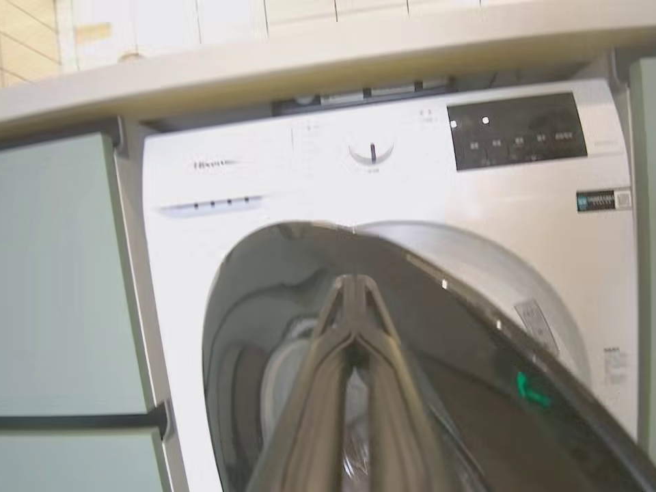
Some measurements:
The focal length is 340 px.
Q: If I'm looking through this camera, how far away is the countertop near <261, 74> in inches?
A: ~14.2 in
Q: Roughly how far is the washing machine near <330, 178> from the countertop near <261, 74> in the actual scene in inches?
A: ~5.2 in
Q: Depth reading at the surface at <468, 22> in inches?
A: ~12.2 in
